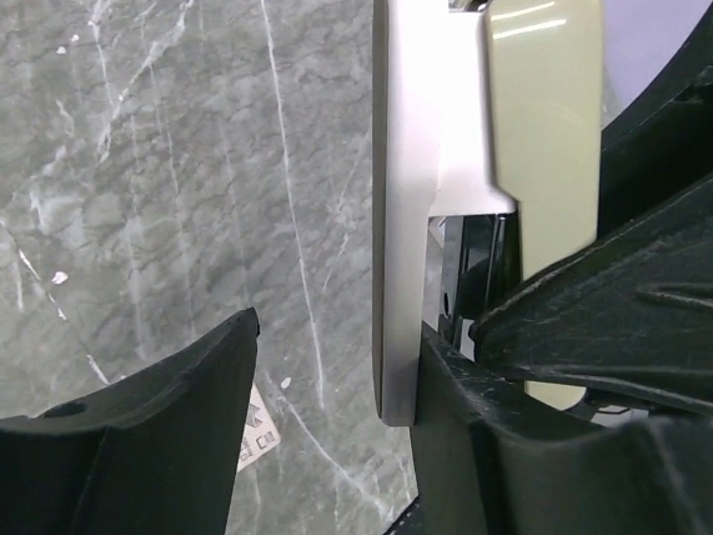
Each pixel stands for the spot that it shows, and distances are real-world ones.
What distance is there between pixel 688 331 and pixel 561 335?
25 millimetres

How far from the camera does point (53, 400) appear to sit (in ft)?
0.79

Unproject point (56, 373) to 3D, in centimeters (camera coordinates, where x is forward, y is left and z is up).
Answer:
(24.3, 15.2, -5.3)

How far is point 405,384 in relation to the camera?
11.4 cm

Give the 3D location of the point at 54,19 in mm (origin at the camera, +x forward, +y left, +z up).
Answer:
(255, 161, 132)

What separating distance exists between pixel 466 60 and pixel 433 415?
0.06 m

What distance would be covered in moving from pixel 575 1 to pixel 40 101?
0.27 metres

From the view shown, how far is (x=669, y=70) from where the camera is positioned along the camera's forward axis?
0.400ft

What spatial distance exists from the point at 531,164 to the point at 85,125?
0.828 ft

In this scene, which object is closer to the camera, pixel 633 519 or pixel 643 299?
pixel 633 519

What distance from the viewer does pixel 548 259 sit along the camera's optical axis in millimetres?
100

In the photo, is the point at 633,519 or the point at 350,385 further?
the point at 350,385

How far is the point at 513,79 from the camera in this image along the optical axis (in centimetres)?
8.3

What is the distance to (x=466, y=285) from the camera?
109mm

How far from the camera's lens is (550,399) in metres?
0.12

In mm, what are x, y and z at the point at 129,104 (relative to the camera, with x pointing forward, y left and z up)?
(272, 129, 92)

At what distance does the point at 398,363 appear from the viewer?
0.364 ft

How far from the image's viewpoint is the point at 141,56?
0.913 feet

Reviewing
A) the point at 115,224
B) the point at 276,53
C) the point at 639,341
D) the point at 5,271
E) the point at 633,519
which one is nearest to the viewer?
the point at 633,519

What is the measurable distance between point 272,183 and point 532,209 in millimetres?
244

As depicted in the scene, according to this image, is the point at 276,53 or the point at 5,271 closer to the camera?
the point at 5,271

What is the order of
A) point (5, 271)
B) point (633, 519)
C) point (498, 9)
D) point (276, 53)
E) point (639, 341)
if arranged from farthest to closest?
point (276, 53)
point (5, 271)
point (639, 341)
point (498, 9)
point (633, 519)

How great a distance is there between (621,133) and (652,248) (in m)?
0.04
